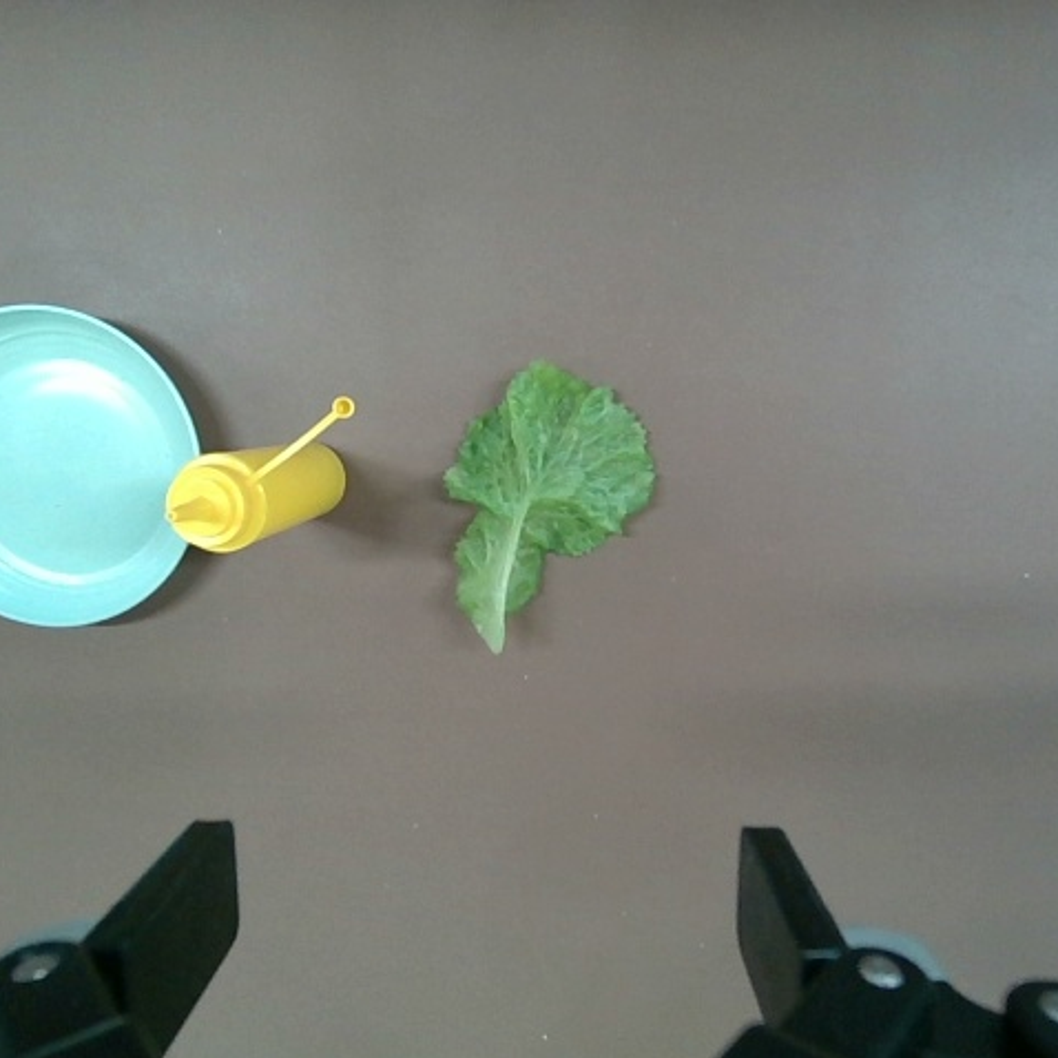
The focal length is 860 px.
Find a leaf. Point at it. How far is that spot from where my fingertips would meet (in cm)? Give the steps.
Where the fingertips would meet: at (495, 847), depth ≈ 16.4 cm
Leaf: at (554, 465), depth ≈ 52.1 cm
Ahead = object depth - fingertip depth = 52.1 - 16.4 = 35.7 cm
Right of the fingertips ≈ 1.2 cm
Down from the fingertips ≈ -10.2 cm
Total distance = √(ahead² + right² + down²) = √(35.7² + 1.2² + (-10.2)²) = 37.1 cm
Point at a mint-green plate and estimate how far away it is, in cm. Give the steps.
Position in the image: (43, 437)
Edges: (18, 620), (61, 308)
Size in the image = √((61 - 18)² + (620 - 308)²) = 315 px
Actual size ≈ 19.8 cm
Depth = focal length × actual size / size in the image = 860 × 19.8 / 315 = 54.1 cm
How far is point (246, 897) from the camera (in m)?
0.59
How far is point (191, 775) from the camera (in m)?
0.58
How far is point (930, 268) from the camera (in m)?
0.51
